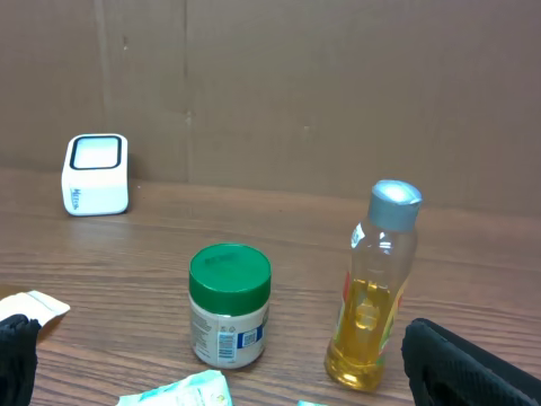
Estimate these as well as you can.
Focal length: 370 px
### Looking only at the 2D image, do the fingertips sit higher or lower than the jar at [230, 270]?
Lower.

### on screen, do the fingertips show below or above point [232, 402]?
Above.

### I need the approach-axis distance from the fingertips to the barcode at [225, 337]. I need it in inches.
5

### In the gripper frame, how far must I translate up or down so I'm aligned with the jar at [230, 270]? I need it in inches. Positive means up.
-4

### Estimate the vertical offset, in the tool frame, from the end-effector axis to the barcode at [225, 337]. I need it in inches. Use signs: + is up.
-6

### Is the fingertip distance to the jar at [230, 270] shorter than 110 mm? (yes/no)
No.

